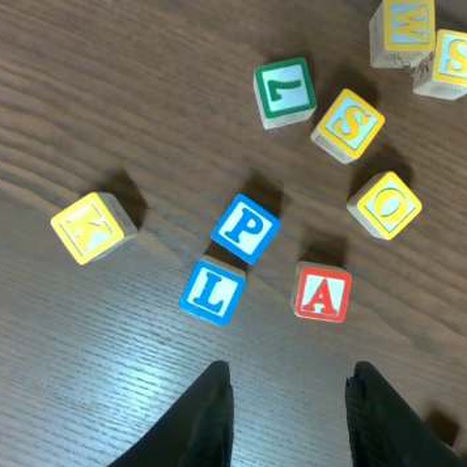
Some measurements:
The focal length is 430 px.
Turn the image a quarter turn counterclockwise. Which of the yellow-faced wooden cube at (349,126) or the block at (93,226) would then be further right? The block.
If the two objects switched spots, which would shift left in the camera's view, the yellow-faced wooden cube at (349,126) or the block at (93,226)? The yellow-faced wooden cube.
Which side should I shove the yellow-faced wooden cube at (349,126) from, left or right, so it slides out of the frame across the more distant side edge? Right.
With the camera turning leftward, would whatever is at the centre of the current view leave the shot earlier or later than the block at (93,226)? Earlier.
